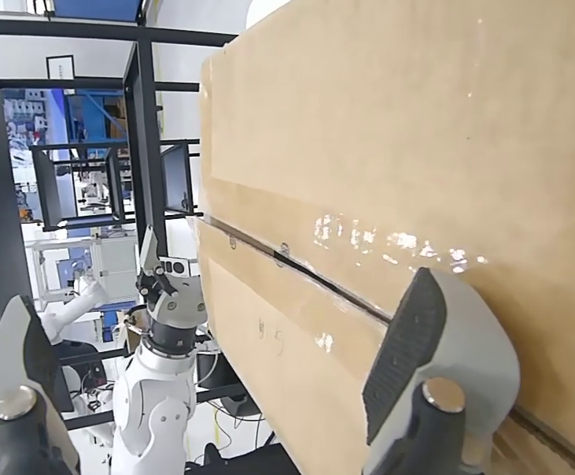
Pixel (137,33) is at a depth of 68.5 cm.
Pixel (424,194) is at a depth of 12.0 cm.
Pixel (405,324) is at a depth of 9.6 cm.
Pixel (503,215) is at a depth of 9.9 cm.
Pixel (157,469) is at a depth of 41.3 cm.
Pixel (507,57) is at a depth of 9.4 cm.
